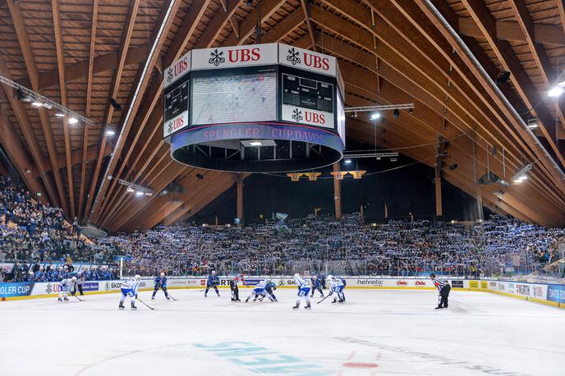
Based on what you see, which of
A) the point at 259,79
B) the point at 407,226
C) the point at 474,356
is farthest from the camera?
the point at 407,226

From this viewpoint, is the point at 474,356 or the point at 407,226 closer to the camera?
the point at 474,356

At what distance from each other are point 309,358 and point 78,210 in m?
33.6

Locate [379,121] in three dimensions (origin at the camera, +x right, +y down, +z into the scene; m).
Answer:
(7.63, -5.18, 39.50)

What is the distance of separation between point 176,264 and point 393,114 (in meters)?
18.5

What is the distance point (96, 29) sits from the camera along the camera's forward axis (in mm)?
21047

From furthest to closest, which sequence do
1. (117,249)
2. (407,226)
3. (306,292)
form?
(407,226)
(117,249)
(306,292)

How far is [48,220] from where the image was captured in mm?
31656

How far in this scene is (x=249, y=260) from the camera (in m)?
38.3

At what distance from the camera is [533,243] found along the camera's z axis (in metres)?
34.2

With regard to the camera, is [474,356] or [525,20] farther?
[525,20]

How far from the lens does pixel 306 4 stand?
24328 millimetres

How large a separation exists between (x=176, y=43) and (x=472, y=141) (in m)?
19.8

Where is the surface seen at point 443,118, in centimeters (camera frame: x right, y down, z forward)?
(1008, -434, 3150)

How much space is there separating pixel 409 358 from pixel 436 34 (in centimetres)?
1457

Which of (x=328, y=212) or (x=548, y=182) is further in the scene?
(x=328, y=212)

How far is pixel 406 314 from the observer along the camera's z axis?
16.3 m

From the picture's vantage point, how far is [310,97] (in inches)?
629

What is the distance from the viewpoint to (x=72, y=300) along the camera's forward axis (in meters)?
23.6

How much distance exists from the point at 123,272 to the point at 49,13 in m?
18.7

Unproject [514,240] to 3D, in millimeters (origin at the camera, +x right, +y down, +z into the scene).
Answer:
(16886, 3796, 36688)

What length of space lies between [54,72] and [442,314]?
19750mm

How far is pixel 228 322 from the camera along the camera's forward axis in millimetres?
13891
